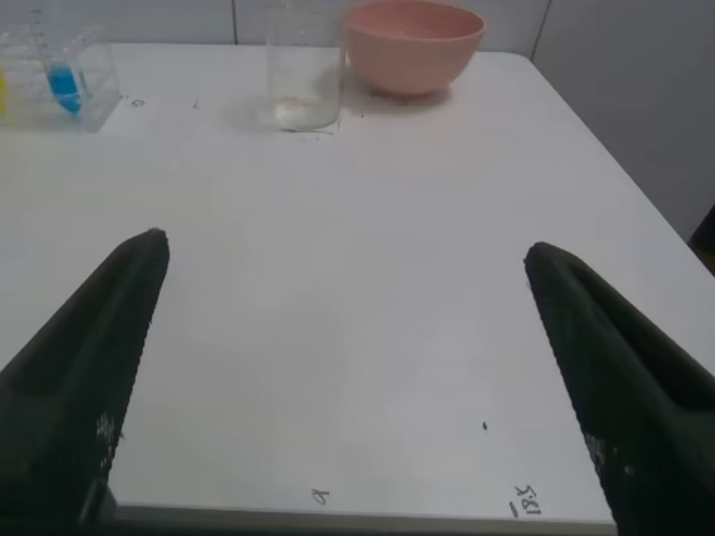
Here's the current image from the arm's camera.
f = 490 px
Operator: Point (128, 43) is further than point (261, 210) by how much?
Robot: 24.9cm
